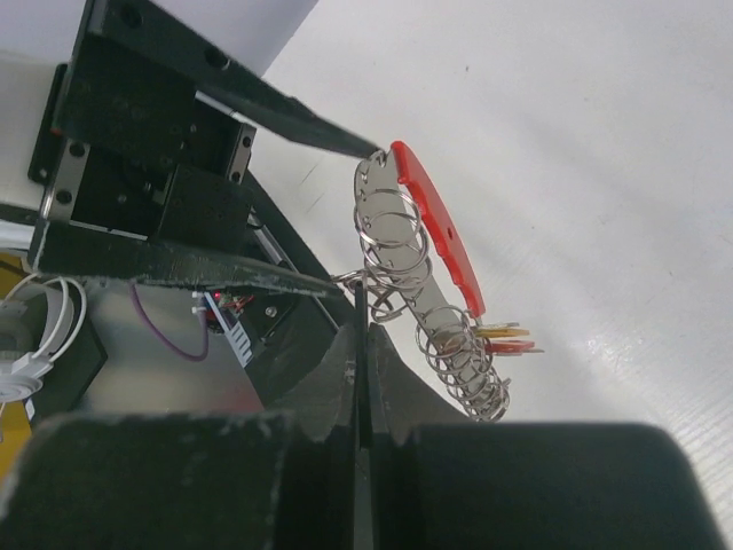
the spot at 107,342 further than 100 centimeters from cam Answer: no
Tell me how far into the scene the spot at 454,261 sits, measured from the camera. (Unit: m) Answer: 0.238
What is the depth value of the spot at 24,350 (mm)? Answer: 770
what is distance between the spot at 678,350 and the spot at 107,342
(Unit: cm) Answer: 77.1
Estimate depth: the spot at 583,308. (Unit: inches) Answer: 14.9
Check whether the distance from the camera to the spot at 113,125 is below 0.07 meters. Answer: no
